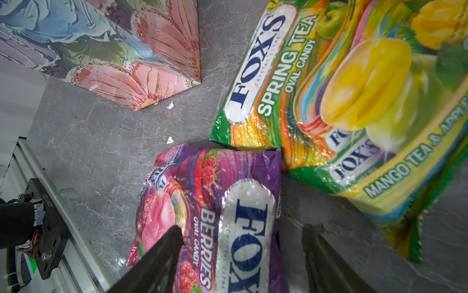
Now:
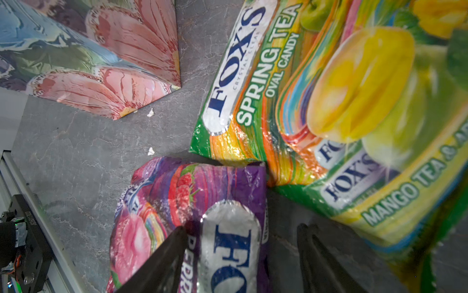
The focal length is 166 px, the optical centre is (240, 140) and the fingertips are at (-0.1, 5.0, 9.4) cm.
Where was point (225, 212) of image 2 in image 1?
[245, 189]
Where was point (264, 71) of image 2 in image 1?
[284, 70]
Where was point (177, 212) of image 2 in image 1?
[201, 189]
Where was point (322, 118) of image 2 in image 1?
[333, 111]
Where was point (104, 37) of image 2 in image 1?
[143, 34]
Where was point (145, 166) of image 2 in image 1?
[167, 152]
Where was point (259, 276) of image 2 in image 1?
[272, 246]
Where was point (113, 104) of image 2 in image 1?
[137, 96]
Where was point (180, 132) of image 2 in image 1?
[199, 124]
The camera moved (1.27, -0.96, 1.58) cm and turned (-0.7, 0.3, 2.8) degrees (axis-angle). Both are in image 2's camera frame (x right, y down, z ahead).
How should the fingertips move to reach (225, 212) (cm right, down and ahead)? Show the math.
In image 1: (245, 189)
Lens distortion: small
With the camera's turn undone = (245, 189) rotated by (0.7, -0.3, -2.8) degrees = (246, 187)
Parallax in y = 187 - 212 = -25 px
Pixels from centre = 187 - 140 = 47 px
Depth = (focal length * move down - pixels from centre * move ahead) / parallax = (166 * (-0.96) - 47 * 1.58) / (-25) = (-159.36 - 74.26) / (-25) = -233.62 / (-25) = 9.3 cm
Right of the camera ≈ -0.8 cm
Down from the camera ≈ 3.8 cm
Offset = (right, down, depth) - fingertips = (-0.8, 3.8, 9.3) - (-0.1, 5.0, 9.4) = (-0.7, -1.2, -0.1) cm
If I closed now, would that point be between the fingertips? maybe
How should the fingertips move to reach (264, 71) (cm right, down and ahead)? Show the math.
In image 1: (284, 70)
Lens distortion: small
With the camera's turn undone = (284, 70) rotated by (0.7, -0.3, -2.8) degrees = (280, 66)
Parallax in x = 280 - 264 = 16 px
Pixels from centre = 280 - 240 = 40 px
Depth = (focal length * move right - pixels from centre * move ahead) / parallax = (166 * 1.27 - 40 * 1.58) / 16 = (210.82 - 63.2) / 16 = 147.62 / 16 = 9.2 cm
Right of the camera ≈ 1.4 cm
Down from the camera ≈ -3.6 cm
Offset = (right, down, depth) - fingertips = (1.4, -3.6, 9.2) - (-0.1, 5.0, 9.4) = (1.5, -8.6, -0.2) cm
If I closed now, would that point be between the fingertips? no
